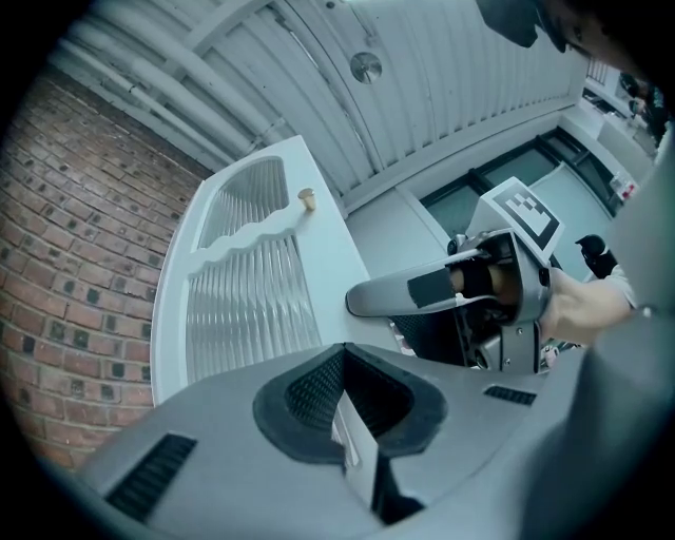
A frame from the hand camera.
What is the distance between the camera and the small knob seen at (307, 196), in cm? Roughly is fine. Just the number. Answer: 18
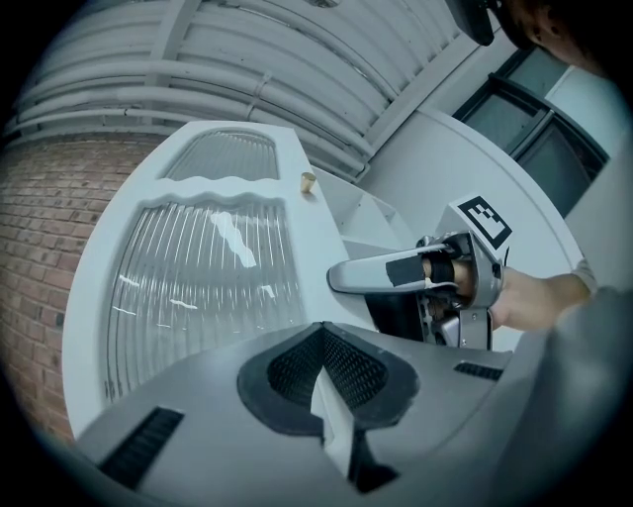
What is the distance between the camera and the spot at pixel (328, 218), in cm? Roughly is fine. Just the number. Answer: 18
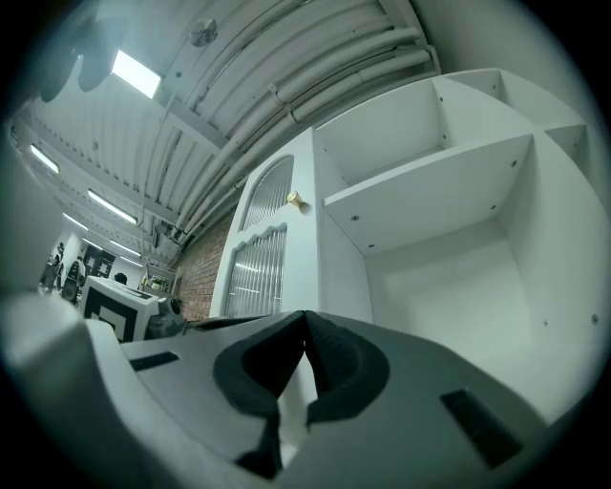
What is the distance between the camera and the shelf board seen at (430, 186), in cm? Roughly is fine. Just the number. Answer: 16
